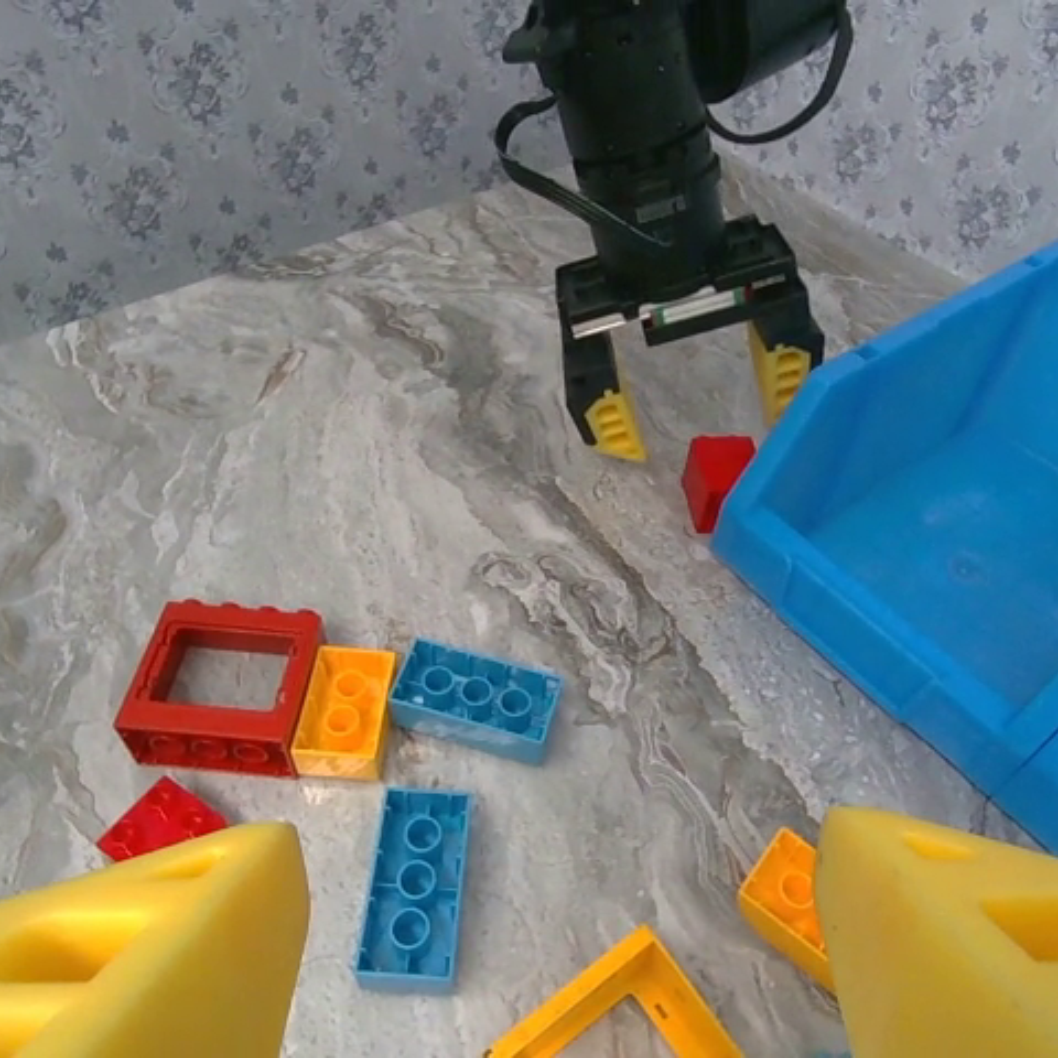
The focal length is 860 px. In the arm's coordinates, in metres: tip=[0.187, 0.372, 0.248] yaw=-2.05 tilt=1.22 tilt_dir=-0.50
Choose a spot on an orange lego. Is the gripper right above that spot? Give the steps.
Orange lego: at (338, 743)
Going straight down, the gripper lands: below the image
Offset right in the image ≈ -0.071 m
Offset up in the image ≈ 0.132 m
Image right, in the arm's axes = (cos(yaw), sin(yaw)) = (cos(-2.05), sin(-2.05)) = (-0.461, -0.887)
Image up, in the arm's axes = (-sin(yaw), cos(yaw)) = (0.887, -0.461)
Move = offset right · image right + offset up · image up = -0.071 · (-0.461, -0.887) + 0.132 · (0.887, -0.461) = (0.150, 0.002) m
Target = tip + move = (0.187, 0.372) + (0.150, 0.002) = (0.337, 0.374) m
Distance to move = √(0.150² + 0.002²) = 0.150 m
Lined up (within 0.02 m)? 0.150 ≥ 0.02, so no
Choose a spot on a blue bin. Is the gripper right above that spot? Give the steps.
Blue bin: at (995, 494)
Going straight down, the gripper lands: below the image
Offset right in the image ≈ 0.254 m
Offset up in the image ≈ 0.299 m
Image right, in the arm's axes = (cos(yaw), sin(yaw)) = (cos(-2.05), sin(-2.05)) = (-0.461, -0.887)
Image up, in the arm's axes = (-sin(yaw), cos(yaw)) = (0.887, -0.461)
Move = offset right · image right + offset up · image up = 0.254 · (-0.461, -0.887) + 0.299 · (0.887, -0.461) = (0.148, -0.363) m
Target = tip + move = (0.187, 0.372) + (0.148, -0.363) = (0.335, 0.009) m
Distance to move = √(0.148² + (-0.363)²) = 0.392 m
Lined up (within 0.02 m)? 0.392 ≥ 0.02, so no
